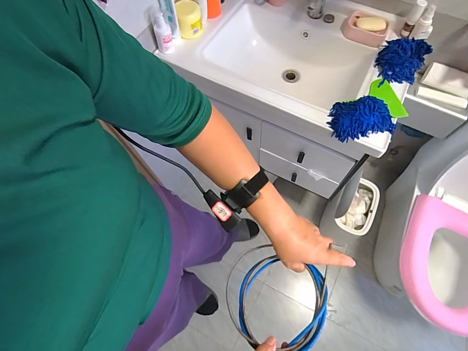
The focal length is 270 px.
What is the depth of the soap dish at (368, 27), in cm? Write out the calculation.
Opposite edges: (343, 22), (386, 36)
Real size: about 13.9 cm
Apparent size = sqrt((386 - 343)^2 + (36 - 22)^2) = 45 px
Distance from the camera = focal length * real size / apparent size = 270 * 13.9 / 45 = 83.4 cm
